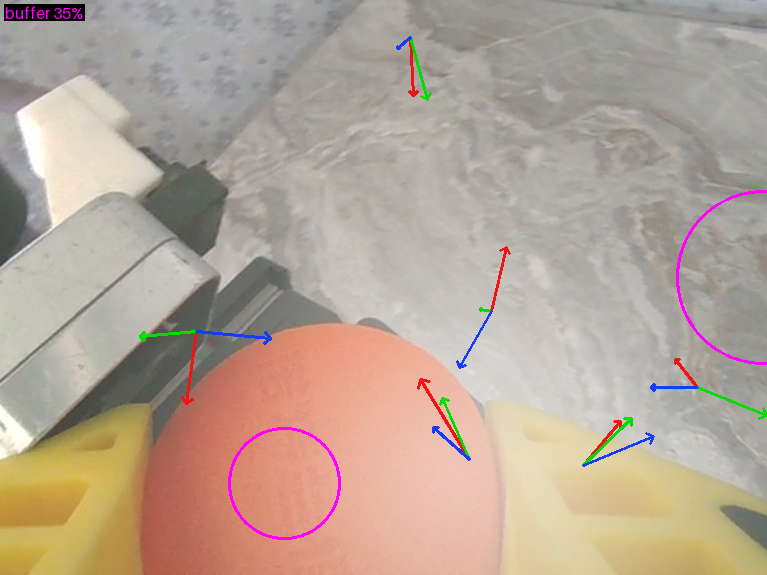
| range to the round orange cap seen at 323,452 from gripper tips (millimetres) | 17 |
